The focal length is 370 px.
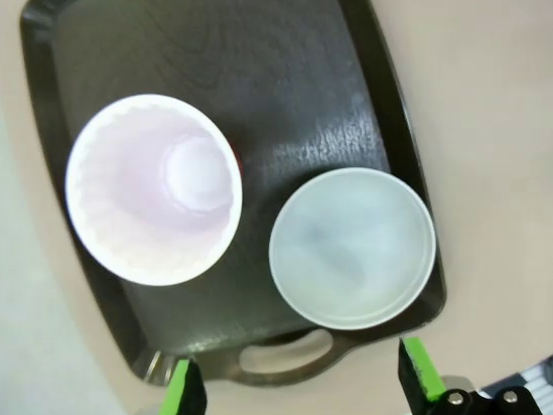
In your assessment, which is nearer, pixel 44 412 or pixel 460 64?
pixel 460 64

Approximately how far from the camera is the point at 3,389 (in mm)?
313

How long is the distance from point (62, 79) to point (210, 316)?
0.239 metres

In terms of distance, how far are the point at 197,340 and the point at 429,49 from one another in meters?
0.307

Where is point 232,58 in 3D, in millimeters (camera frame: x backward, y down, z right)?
(-253, -109, -33)

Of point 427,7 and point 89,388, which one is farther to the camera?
point 89,388

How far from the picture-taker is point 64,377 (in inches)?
12.39

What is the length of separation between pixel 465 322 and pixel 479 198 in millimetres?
113

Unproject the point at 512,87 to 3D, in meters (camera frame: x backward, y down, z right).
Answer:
(-0.248, -0.101, 0.195)

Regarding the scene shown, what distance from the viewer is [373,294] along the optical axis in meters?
0.257

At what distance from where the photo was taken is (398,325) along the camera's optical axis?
28.5 cm

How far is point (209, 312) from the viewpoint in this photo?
0.974ft

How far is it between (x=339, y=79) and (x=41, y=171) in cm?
26.1

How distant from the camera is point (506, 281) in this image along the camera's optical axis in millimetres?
280

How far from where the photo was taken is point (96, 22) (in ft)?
0.812

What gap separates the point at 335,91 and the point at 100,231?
184mm

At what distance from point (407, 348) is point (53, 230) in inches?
11.83

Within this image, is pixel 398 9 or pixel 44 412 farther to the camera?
pixel 44 412

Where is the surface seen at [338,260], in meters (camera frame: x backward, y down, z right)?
(-0.261, 0.038, 0.045)

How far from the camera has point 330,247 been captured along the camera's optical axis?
0.260 m

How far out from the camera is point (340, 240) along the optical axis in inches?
10.17
